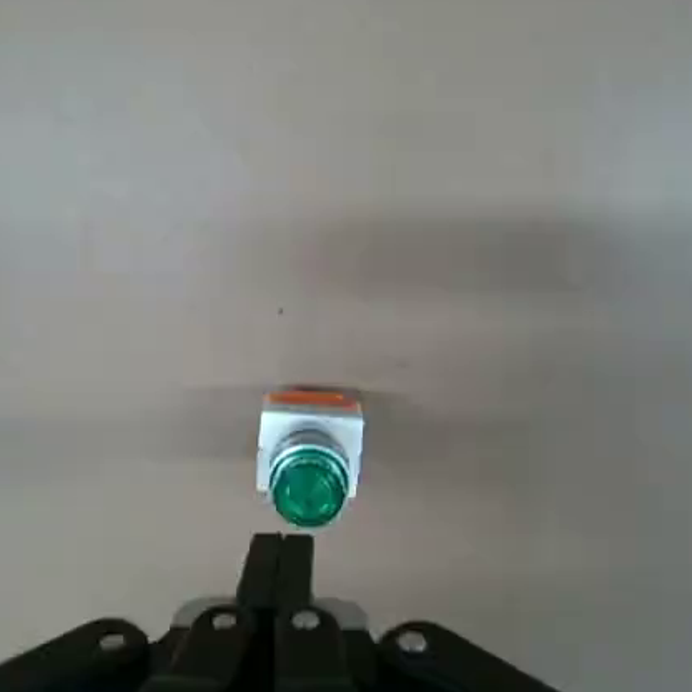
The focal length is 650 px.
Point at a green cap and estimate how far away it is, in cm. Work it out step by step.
Location: (310, 483)
Opposite edges: (271, 486), (346, 486)
Apparent span = 346 − 271 = 75 px
True span ≈ 2.3 cm
Distance from the camera = focal length × true span ÷ apparent span = 650 × 2.3 ÷ 75 = 19.9 cm
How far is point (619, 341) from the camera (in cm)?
26.8
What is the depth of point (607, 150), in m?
0.251
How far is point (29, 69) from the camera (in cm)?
24.2
